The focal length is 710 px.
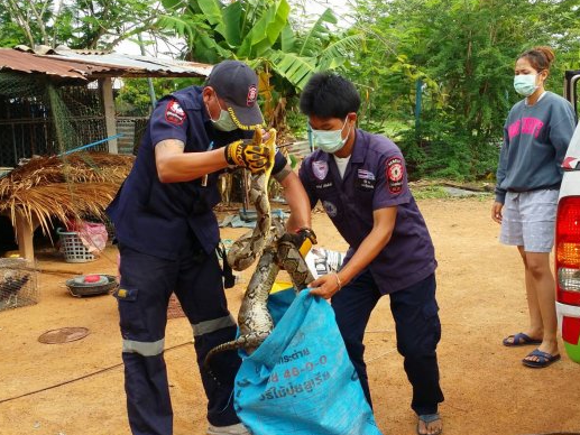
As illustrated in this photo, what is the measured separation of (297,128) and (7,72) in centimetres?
780

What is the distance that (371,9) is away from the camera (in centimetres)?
1614

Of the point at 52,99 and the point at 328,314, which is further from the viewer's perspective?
the point at 52,99

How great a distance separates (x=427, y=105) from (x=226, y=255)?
12.5m

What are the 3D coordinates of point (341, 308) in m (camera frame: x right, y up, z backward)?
(0.25, -0.44, -3.42)

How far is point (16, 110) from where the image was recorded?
9.45m

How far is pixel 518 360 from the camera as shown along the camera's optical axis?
4405 mm

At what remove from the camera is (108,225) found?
9.30 m

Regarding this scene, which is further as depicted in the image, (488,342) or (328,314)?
(488,342)

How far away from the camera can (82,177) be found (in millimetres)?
8772

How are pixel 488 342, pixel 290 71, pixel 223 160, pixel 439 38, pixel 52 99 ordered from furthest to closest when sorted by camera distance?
pixel 439 38
pixel 290 71
pixel 52 99
pixel 488 342
pixel 223 160

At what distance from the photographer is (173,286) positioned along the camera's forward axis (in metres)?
3.27

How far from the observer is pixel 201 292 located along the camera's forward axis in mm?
3364

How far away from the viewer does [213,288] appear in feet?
11.2

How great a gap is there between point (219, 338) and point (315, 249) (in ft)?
9.08

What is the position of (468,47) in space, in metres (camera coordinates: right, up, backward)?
(3.64, 3.47, -14.41)

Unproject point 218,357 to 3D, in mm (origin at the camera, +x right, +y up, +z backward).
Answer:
(-344, -672, -3449)

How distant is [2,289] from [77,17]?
835cm

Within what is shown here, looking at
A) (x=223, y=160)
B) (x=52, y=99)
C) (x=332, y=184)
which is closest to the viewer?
(x=223, y=160)

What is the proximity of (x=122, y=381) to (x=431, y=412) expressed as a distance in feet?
6.37

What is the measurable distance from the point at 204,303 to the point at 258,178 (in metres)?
0.67

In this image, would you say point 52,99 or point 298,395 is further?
point 52,99

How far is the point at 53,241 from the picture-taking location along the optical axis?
8816 millimetres
